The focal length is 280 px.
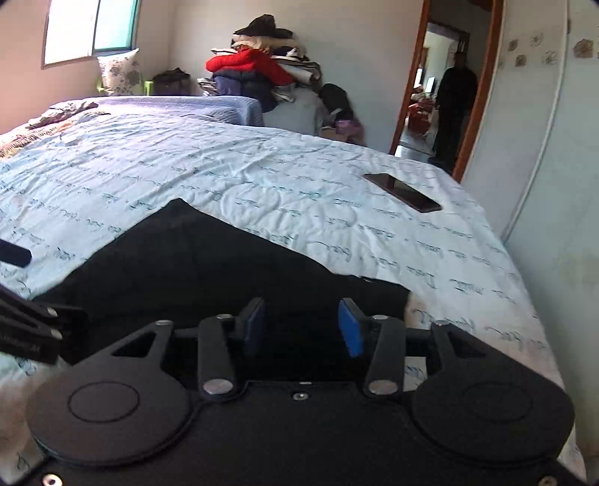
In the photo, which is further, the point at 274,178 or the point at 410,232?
the point at 274,178

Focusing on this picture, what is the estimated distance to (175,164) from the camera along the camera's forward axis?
0.45 meters

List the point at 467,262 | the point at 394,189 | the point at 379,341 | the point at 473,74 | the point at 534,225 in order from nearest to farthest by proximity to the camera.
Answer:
the point at 379,341 → the point at 467,262 → the point at 394,189 → the point at 534,225 → the point at 473,74

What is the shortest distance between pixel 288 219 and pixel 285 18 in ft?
8.51

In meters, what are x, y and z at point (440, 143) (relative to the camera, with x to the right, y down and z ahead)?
(1.856, -1.383, 3.331)

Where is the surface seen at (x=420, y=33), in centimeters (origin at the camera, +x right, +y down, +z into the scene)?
(100.3, -184.1, 176.0)

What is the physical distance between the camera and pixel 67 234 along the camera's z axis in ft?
0.82

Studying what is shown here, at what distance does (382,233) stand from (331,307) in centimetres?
16.7

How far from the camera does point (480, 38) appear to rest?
90.46 inches

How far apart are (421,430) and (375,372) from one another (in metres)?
0.02

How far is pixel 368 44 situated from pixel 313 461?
105.26 inches

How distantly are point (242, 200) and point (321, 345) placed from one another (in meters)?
0.25

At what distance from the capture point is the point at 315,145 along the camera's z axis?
2.180 ft

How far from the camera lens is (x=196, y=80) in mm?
2418

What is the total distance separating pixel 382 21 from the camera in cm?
178.9

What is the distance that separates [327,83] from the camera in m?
2.20

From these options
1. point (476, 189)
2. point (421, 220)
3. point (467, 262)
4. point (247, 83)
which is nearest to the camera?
point (467, 262)

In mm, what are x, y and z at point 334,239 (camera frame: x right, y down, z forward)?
(34, -5, 327)

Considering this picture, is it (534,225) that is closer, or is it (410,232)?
(410,232)

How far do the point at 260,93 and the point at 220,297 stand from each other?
1978 millimetres

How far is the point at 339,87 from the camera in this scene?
220.5 centimetres

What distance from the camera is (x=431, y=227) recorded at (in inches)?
15.31

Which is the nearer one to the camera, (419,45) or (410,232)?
(410,232)
